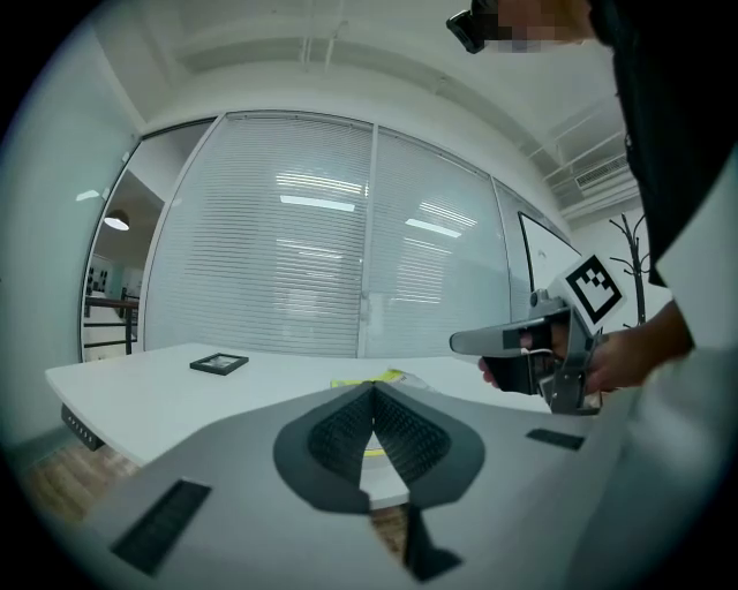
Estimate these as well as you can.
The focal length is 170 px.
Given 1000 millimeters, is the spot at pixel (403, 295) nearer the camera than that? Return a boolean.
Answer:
True
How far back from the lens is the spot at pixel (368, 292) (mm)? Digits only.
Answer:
746
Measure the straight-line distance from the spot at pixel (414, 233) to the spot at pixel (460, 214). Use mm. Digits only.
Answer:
400
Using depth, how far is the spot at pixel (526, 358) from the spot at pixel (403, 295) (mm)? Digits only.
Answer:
656
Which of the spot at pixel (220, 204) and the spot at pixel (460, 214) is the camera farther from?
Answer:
spot at pixel (460, 214)
